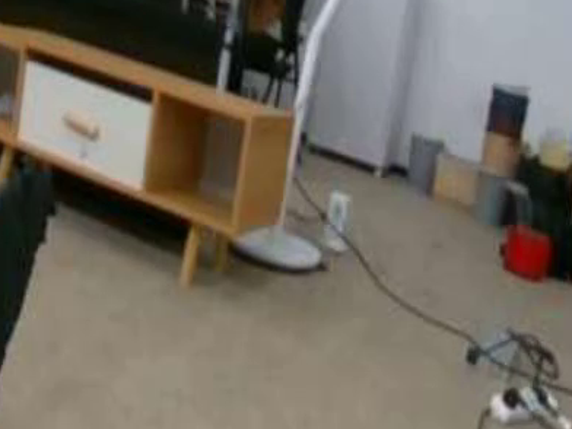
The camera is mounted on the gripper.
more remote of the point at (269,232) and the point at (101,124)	The point at (269,232)
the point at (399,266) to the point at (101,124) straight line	123 cm
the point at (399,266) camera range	271 cm
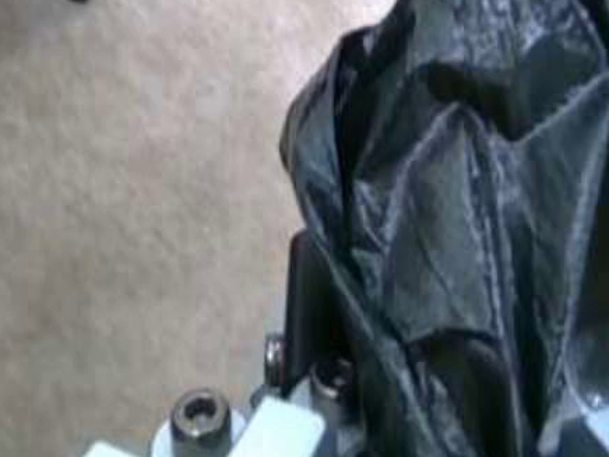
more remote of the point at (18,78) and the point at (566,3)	The point at (18,78)
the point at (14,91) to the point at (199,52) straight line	20 cm
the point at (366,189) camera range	10 cm
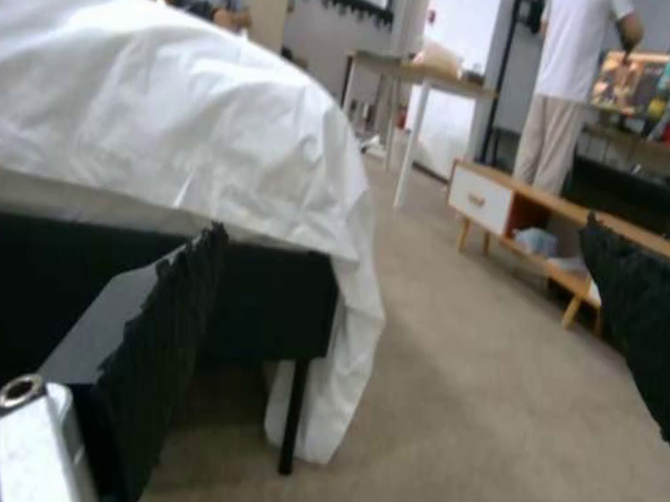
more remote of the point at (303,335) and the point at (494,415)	The point at (494,415)
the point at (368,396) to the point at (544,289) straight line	153 cm
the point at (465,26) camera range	433 cm
